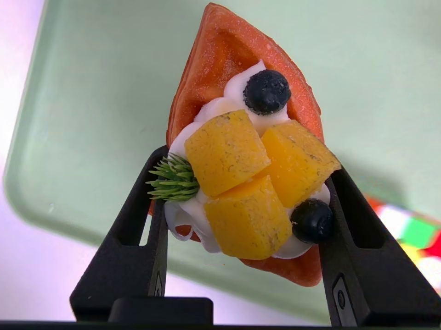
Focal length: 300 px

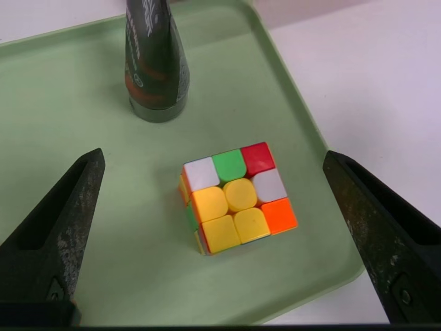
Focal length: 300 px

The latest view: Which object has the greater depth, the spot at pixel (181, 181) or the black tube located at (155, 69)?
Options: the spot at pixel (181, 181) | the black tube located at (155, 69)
the spot at pixel (181, 181)
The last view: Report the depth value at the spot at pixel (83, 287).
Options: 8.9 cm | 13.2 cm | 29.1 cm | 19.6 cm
19.6 cm
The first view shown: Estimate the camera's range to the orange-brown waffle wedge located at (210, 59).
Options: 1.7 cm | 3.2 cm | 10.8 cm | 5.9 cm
10.8 cm
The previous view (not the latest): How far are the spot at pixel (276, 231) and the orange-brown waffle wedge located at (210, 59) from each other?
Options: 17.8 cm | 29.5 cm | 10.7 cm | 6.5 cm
6.5 cm
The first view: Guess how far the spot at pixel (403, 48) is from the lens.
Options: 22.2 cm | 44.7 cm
22.2 cm
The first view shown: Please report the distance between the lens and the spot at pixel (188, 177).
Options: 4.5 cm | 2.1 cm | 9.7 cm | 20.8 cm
9.7 cm
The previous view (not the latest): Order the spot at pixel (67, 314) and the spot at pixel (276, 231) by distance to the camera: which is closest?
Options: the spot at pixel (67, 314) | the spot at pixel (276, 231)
the spot at pixel (276, 231)
